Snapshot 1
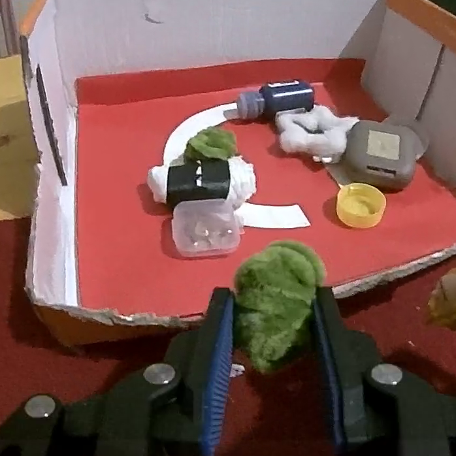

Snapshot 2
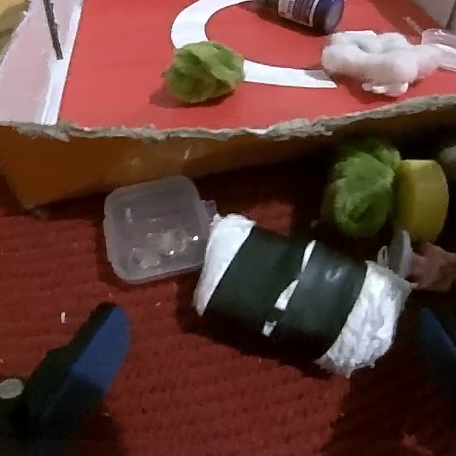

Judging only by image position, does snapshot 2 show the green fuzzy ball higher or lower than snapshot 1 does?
higher
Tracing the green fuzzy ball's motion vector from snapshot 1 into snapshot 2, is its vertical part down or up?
up
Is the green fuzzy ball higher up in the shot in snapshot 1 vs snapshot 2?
no
